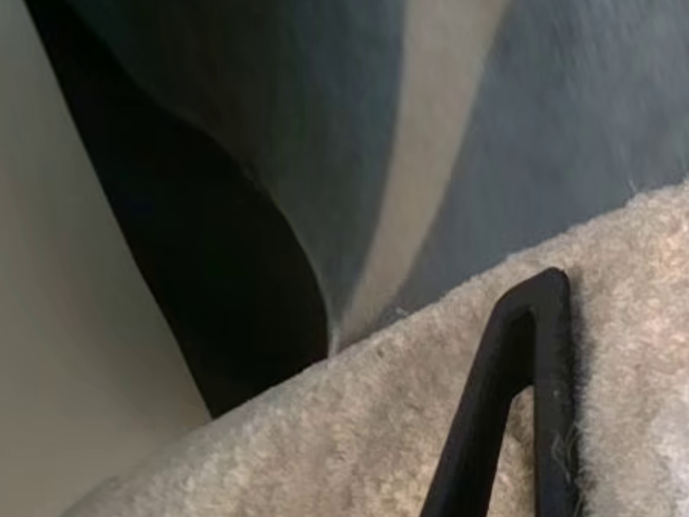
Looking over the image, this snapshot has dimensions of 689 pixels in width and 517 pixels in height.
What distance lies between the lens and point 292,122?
0.45 m

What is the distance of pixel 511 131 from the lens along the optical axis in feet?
1.10

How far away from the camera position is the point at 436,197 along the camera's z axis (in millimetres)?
398

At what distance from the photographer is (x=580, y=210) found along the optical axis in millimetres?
335

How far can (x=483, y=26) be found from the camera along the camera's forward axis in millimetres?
314

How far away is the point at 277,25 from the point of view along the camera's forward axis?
0.41 meters

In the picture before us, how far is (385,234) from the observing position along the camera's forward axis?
0.45 metres

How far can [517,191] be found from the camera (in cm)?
35.4

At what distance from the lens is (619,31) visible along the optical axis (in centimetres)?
27.0
